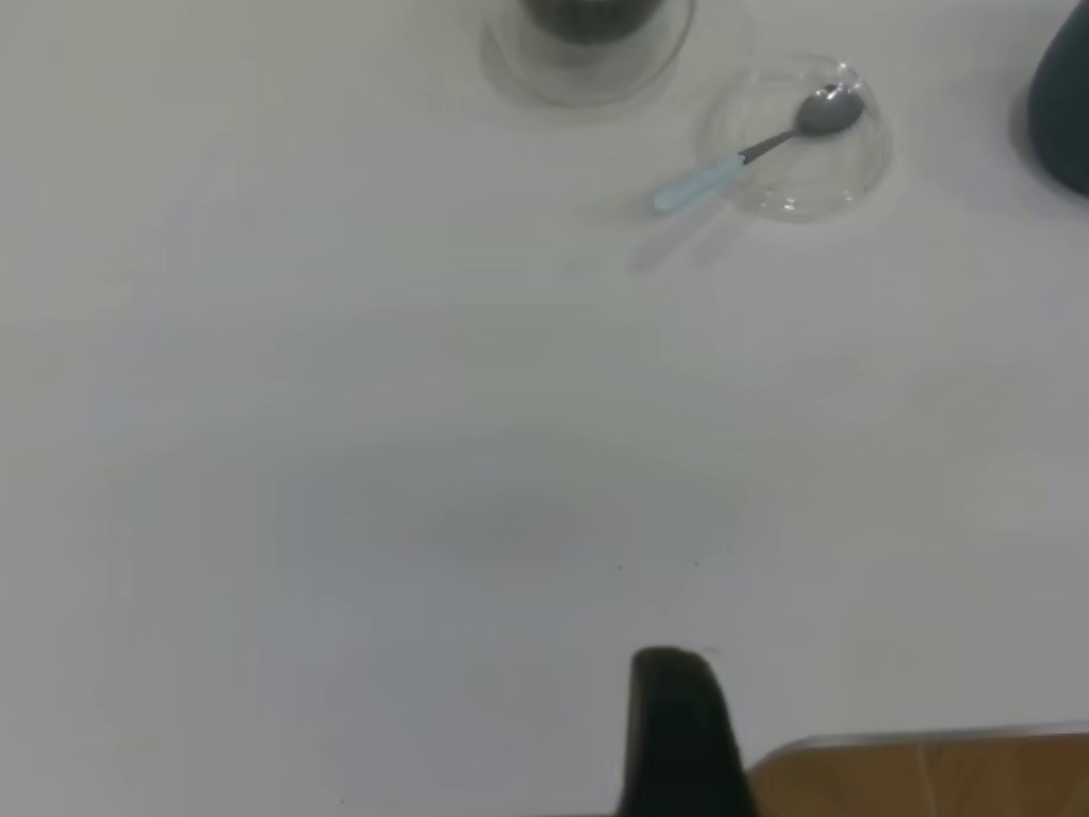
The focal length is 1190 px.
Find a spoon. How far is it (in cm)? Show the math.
Location: (831, 107)
Opposite edges: (651, 200), (859, 96)
Size in pixels = sqrt((859 - 651)^2 + (200 - 96)^2) = 233 px
Physical size: about 11.7 cm
Distance = focal length * physical size / size in pixels = 1190 * 11.7 / 233 = 59.8 cm
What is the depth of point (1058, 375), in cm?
51.8
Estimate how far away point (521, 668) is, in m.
0.468
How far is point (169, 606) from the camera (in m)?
0.481
